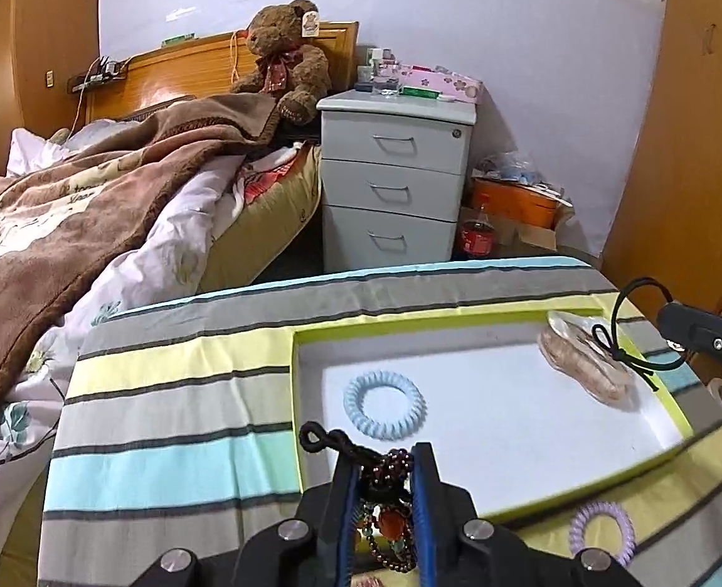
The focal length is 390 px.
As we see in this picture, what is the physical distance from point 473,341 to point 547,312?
71 millimetres

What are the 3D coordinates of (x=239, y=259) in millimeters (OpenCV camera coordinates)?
(-257, -77, 790)

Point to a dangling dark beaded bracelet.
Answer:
(386,527)

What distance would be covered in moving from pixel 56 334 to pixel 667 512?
0.654m

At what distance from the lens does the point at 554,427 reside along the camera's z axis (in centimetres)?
23.8

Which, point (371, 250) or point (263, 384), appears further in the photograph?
point (371, 250)

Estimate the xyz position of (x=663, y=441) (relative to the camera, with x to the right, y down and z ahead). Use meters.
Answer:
(0.239, 0.106, 0.217)

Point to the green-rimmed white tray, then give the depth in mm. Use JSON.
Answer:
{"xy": [515, 426], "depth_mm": 239}

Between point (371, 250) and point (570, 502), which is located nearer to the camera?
point (570, 502)

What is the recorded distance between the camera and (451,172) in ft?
3.103

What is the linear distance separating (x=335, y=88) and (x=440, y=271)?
1.074 m

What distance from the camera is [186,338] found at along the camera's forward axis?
12.02 inches

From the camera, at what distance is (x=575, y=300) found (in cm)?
36.9

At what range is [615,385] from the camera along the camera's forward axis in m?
0.243

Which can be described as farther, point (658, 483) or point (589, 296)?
point (589, 296)

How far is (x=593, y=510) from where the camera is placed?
18.0 centimetres

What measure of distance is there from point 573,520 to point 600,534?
2.4 centimetres

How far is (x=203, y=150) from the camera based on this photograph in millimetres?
753

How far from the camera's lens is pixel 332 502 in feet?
0.262
